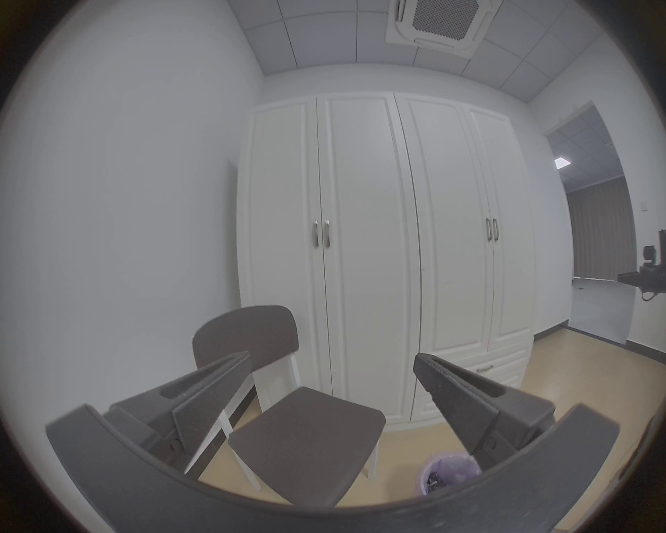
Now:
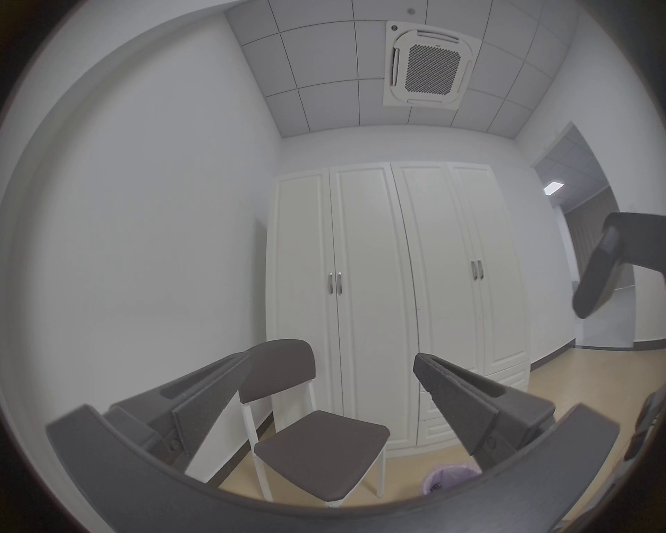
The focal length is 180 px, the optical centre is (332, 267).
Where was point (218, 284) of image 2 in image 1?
[179, 242]
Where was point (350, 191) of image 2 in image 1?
[343, 122]
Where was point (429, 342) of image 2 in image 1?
[433, 310]
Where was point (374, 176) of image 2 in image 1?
[374, 106]
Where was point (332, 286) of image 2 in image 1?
[317, 238]
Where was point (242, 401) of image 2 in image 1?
hidden
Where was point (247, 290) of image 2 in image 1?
[220, 247]
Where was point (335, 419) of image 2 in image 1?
[322, 399]
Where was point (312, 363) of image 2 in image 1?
[294, 333]
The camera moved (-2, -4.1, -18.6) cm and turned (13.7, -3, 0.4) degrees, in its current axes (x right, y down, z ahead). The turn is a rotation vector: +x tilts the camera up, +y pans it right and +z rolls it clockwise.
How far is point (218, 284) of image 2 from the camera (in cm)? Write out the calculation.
Same point in image 1: (179, 242)
Lens distortion: too large to triangulate
Depth: about 86.2 cm
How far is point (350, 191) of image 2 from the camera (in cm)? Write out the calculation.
Same point in image 1: (343, 122)
Lens distortion: too large to triangulate
Depth: about 102.1 cm
